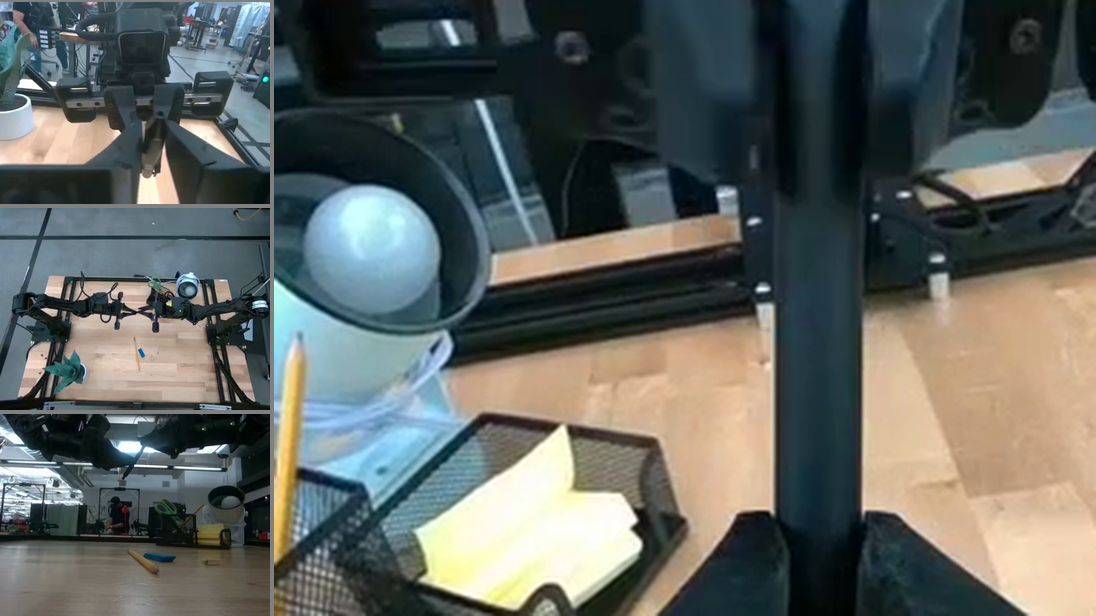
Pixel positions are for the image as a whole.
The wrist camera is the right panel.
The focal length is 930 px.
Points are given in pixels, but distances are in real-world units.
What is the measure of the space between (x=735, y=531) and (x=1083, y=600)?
11.56 inches

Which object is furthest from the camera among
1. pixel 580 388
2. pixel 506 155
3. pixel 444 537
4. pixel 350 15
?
pixel 506 155

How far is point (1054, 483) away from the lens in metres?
0.396

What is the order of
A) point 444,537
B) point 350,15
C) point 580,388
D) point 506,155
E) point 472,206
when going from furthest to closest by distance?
point 506,155
point 580,388
point 472,206
point 444,537
point 350,15

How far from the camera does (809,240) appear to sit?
9.8 centimetres

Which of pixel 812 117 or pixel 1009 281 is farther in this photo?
pixel 1009 281

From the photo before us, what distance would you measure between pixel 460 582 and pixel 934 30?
0.304m

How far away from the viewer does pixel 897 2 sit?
101mm

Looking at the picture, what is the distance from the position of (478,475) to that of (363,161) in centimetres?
15.3

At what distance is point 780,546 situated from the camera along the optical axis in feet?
0.302

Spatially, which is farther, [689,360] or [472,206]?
[689,360]

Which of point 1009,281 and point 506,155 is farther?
point 506,155

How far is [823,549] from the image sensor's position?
9.5 cm

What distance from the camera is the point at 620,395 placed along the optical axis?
1.751ft

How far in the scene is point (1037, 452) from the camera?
41.6 centimetres

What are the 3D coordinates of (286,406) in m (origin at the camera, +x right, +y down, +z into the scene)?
(-0.144, 0.036, 0.341)

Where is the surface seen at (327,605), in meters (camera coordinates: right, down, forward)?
(-0.127, 0.106, 0.325)

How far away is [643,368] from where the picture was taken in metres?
0.556

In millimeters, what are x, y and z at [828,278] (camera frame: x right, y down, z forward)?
(15, -3, 98)

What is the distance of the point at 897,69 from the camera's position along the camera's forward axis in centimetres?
9.4

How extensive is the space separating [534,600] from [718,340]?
0.264m

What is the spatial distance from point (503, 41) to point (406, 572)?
242mm

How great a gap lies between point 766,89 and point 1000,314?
46.4cm
